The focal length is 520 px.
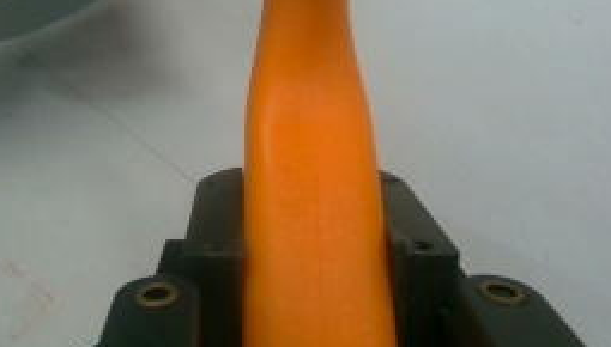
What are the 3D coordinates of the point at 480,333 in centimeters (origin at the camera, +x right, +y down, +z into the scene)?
(2.1, 2.0, 6.5)

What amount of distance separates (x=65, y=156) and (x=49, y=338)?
0.114 metres

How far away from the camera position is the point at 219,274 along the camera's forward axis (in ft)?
0.247

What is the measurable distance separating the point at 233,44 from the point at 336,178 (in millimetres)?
265

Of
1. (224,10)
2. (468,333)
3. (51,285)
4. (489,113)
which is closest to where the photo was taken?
(468,333)

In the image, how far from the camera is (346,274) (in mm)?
78

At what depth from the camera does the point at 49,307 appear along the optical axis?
0.222 meters

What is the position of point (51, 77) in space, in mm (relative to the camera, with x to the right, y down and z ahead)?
(-174, -66, 341)

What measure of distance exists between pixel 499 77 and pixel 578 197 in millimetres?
80

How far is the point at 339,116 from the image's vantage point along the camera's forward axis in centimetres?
9.3

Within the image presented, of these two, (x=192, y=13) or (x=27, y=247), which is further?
(x=192, y=13)

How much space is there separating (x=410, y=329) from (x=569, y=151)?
0.192 m

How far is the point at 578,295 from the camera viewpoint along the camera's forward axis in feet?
0.646

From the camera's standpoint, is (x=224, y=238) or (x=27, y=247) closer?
(x=224, y=238)

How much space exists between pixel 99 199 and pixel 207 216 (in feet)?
0.647

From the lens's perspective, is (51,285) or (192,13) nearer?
(51,285)

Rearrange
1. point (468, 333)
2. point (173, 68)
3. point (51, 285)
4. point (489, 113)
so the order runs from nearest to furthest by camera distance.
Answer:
1. point (468, 333)
2. point (51, 285)
3. point (489, 113)
4. point (173, 68)

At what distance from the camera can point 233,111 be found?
291 millimetres

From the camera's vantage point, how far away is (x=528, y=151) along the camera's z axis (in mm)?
243

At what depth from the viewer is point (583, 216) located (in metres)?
0.218

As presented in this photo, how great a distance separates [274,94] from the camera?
0.310ft

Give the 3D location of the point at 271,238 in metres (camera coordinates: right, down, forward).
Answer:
(-0.005, 0.010, 0.081)
